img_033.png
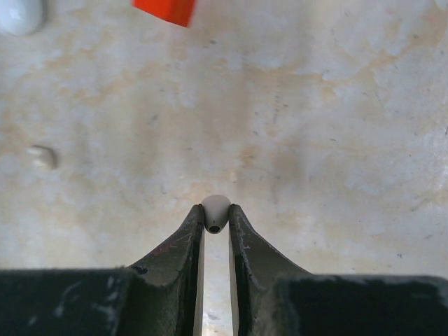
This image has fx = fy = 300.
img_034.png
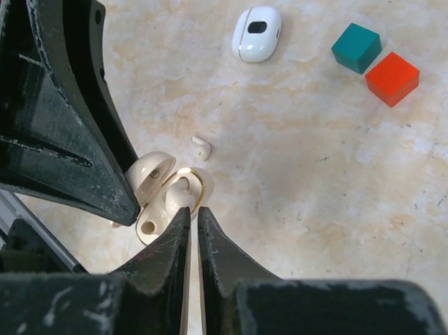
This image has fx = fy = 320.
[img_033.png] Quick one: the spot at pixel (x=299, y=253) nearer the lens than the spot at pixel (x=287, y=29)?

No

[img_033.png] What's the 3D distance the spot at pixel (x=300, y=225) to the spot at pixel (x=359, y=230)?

It comes to 0.034m.

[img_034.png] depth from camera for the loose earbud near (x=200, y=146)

Around 0.330m.

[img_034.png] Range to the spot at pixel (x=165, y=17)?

0.405m from the camera.

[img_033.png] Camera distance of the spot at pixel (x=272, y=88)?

0.176m from the camera.

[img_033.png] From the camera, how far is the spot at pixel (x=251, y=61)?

Its depth is about 0.177m.

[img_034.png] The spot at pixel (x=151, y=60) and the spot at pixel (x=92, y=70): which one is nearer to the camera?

That would be the spot at pixel (x=92, y=70).

